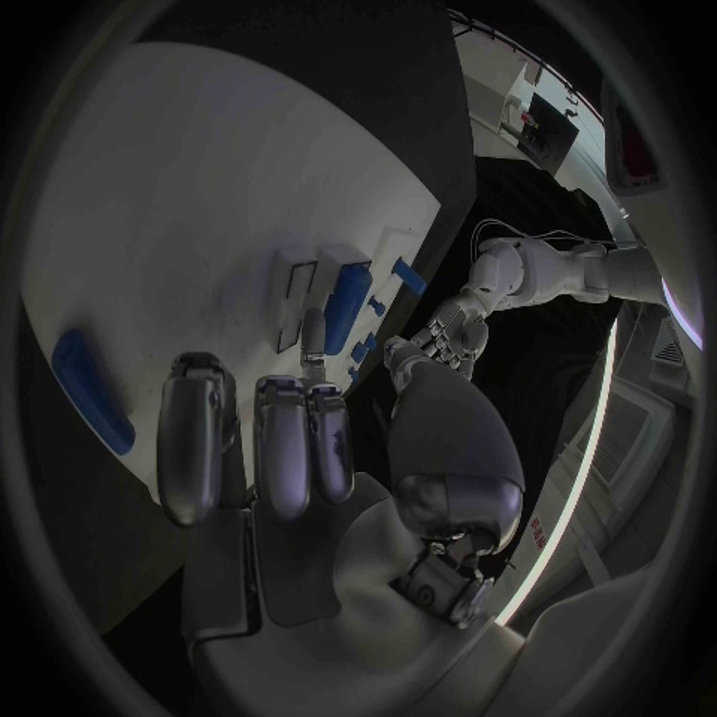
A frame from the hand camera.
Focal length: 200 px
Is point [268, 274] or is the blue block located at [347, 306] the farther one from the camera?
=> The blue block located at [347, 306].
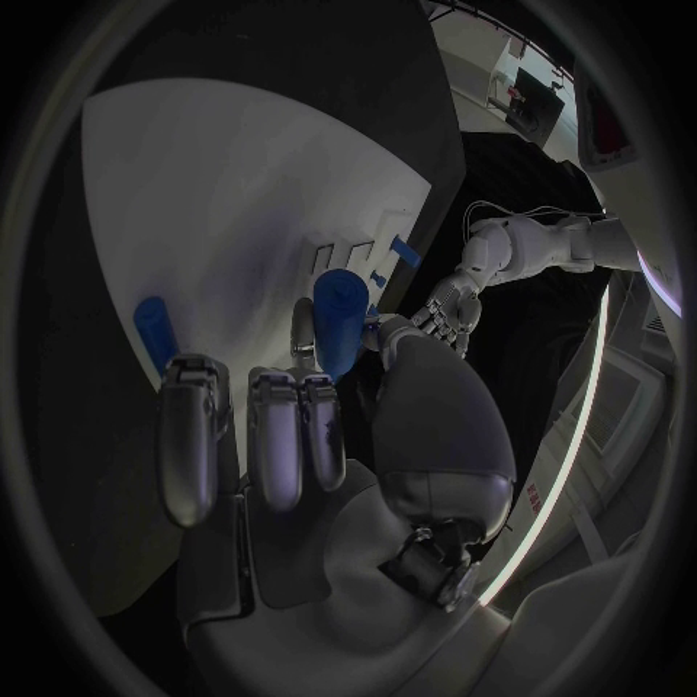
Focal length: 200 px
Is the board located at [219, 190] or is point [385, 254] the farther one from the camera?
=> Point [385, 254].
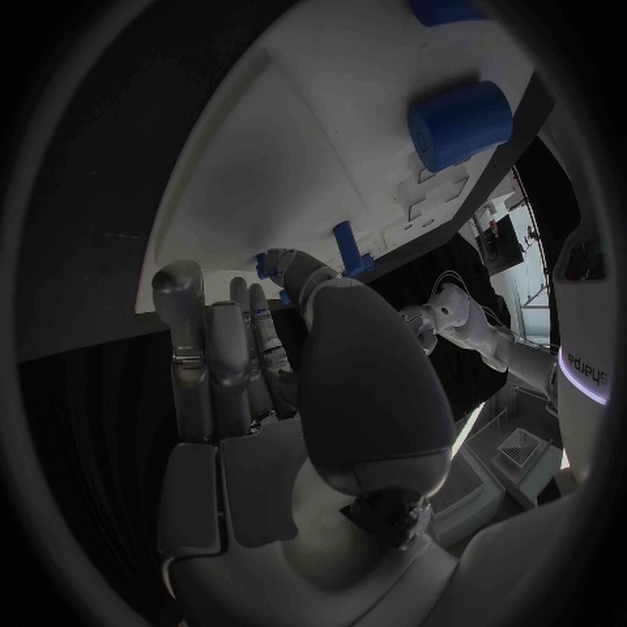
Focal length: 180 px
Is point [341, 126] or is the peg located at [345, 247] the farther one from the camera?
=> The peg located at [345, 247].
